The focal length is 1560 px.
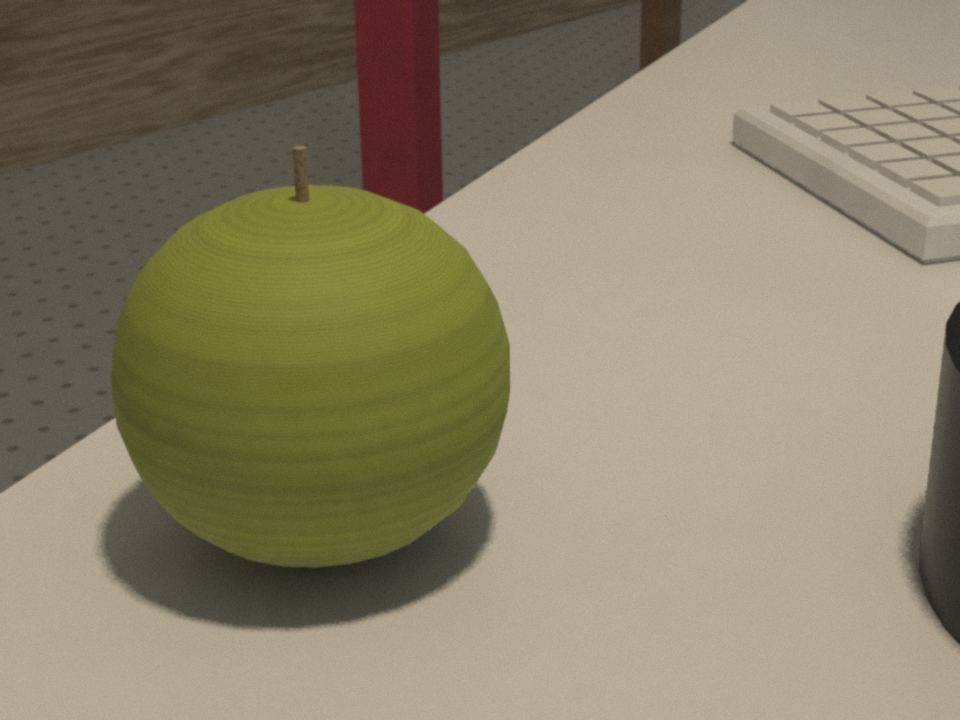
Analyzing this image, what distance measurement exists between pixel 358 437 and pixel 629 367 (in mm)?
136

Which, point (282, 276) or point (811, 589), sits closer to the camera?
point (282, 276)

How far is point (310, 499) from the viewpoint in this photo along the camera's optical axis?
274 millimetres

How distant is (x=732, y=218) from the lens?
0.494m

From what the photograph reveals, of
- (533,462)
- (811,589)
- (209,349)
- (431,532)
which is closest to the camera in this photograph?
(209,349)

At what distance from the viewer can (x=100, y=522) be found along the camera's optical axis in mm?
325

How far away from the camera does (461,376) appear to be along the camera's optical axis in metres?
0.281

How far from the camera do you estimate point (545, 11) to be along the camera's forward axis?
4.179m

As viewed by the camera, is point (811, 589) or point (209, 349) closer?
point (209, 349)

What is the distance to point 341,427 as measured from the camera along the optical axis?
0.884 feet

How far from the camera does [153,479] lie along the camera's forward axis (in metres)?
0.287

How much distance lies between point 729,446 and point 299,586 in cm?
10.7

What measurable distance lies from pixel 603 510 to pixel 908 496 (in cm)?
6.5

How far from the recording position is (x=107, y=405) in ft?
6.897

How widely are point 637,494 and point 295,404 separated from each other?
94 millimetres

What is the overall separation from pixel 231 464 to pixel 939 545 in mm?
129

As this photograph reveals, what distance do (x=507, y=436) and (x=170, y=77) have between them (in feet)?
10.108

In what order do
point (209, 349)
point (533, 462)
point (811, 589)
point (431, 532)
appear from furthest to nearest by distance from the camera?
1. point (533, 462)
2. point (431, 532)
3. point (811, 589)
4. point (209, 349)

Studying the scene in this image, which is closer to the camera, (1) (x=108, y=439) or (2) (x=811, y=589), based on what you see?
(2) (x=811, y=589)

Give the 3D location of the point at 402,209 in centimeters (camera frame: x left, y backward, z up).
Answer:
(1.5, -29.7, 2.9)

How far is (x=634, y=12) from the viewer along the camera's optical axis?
4.363 m

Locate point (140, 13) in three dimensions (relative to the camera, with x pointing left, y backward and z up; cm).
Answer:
(69.6, -320.4, 71.1)

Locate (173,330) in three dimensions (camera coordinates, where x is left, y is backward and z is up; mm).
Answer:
(54, -275, 5)
